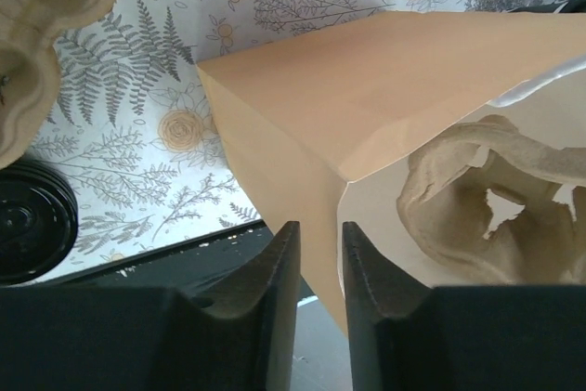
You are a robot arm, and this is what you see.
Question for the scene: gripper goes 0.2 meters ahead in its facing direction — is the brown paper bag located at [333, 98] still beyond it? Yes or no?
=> No.
